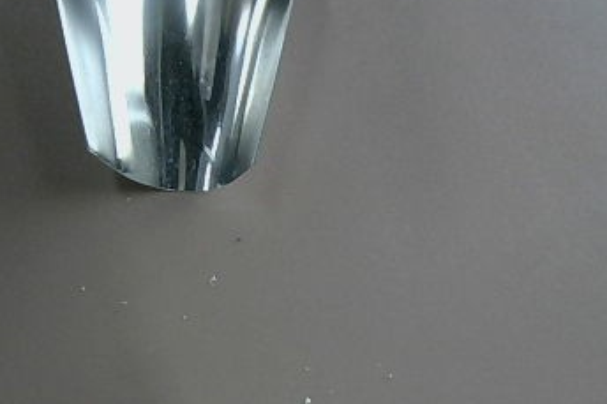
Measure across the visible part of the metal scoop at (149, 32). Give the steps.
Physical span ≈ 8.7 cm
Opposite edges: (64, 32), (283, 32)
Span in the image = 283 − 64 = 219 px
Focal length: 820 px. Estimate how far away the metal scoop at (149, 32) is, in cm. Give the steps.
Distance from the camera = focal length × physical span ÷ span in the image = 820 × 8.7 ÷ 219 = 32.6 cm
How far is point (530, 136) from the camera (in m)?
0.354
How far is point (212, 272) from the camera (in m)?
0.355
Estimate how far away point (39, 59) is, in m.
0.347
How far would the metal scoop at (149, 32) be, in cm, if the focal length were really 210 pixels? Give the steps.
Distance from the camera = focal length × physical span ÷ span in the image = 210 × 8.7 ÷ 219 = 8.3 cm
